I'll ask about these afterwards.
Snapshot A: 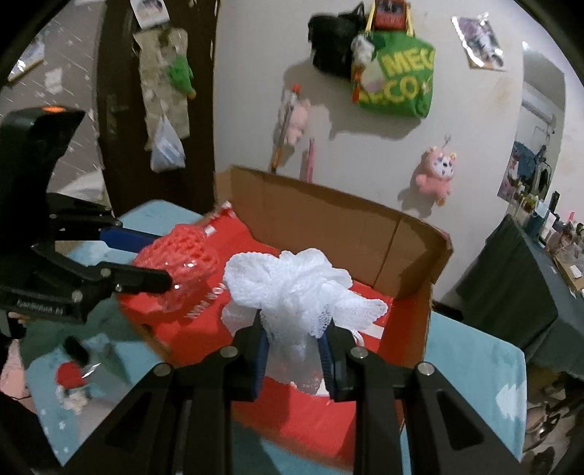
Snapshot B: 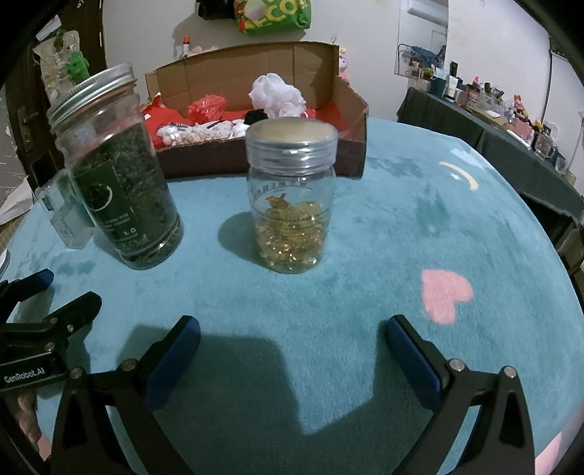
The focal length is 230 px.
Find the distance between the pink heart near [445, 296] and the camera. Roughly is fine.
118 mm
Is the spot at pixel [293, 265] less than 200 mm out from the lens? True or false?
True
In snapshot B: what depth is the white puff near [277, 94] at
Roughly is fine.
265 mm
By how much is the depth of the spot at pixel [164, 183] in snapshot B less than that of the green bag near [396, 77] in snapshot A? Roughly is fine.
448 mm
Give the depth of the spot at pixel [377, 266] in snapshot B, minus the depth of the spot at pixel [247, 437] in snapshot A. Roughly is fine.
-36 mm
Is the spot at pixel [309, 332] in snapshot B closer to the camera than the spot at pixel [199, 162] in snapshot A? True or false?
True
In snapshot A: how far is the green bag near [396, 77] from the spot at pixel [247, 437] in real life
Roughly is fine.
1031 mm
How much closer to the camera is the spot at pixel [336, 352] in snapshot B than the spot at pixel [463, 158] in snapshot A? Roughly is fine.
616 mm
